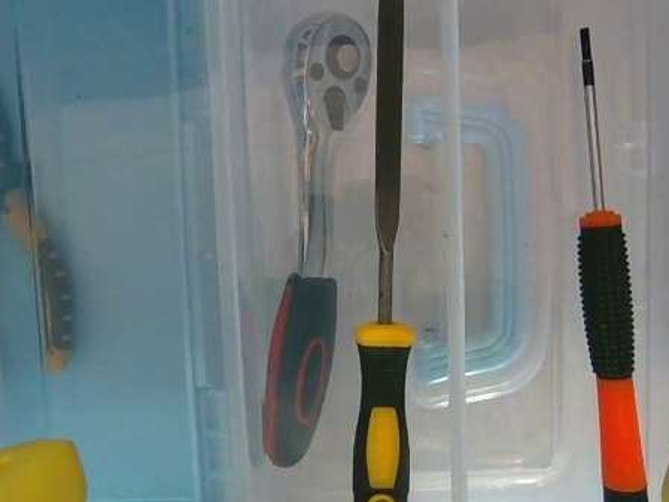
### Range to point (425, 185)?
27.1 cm.

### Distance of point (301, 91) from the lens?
18.6 cm.

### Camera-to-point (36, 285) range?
28.3 cm.

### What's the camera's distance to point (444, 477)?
28.1 cm.

